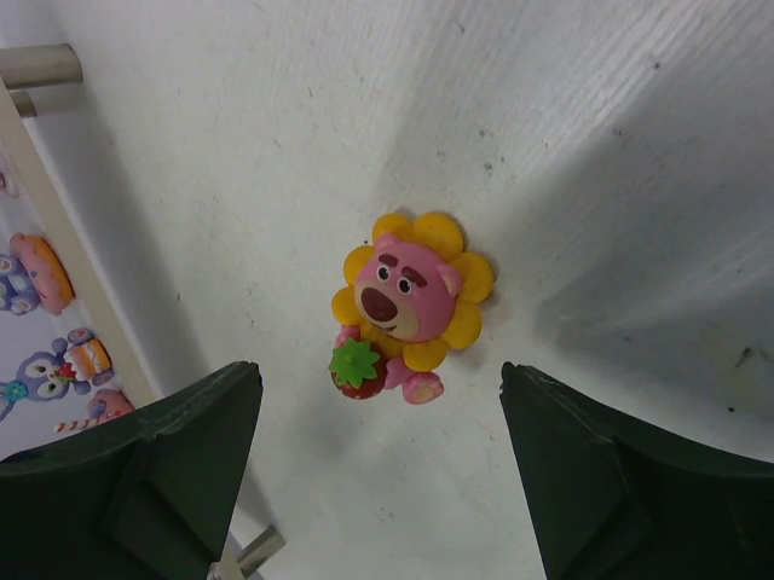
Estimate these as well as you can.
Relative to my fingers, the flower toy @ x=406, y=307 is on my right.
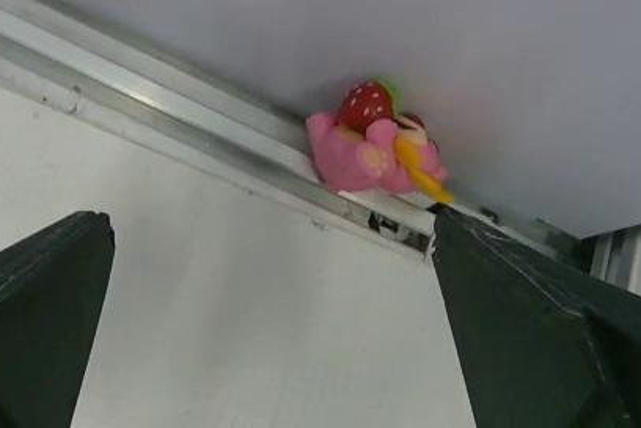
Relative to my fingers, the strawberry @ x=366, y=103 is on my right.
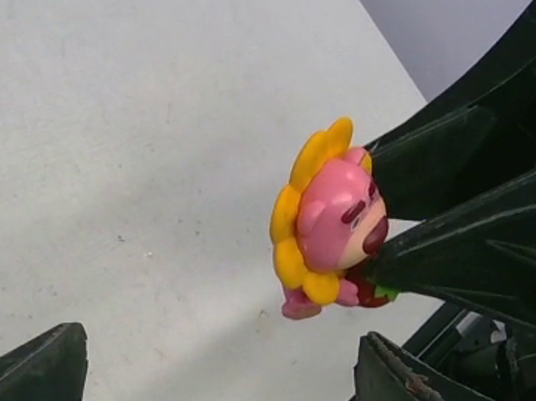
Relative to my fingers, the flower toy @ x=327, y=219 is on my right.
